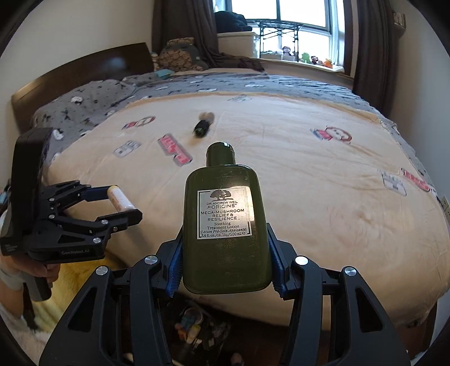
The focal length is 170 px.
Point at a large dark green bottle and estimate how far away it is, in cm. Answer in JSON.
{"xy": [225, 244], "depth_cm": 8.5}
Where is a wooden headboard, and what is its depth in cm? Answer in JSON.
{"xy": [122, 61], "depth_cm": 111.5}
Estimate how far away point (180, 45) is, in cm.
133.1
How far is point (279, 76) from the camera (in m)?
1.105
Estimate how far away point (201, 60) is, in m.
1.453
